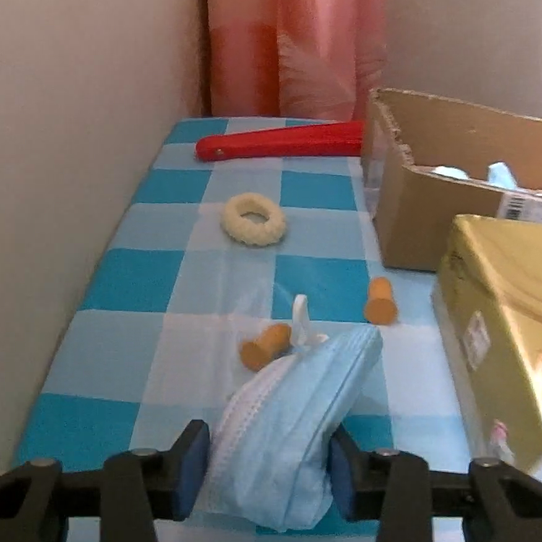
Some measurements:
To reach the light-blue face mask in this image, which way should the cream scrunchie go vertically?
down
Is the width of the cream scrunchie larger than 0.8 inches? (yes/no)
yes
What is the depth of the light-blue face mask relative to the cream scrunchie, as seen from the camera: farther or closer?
closer
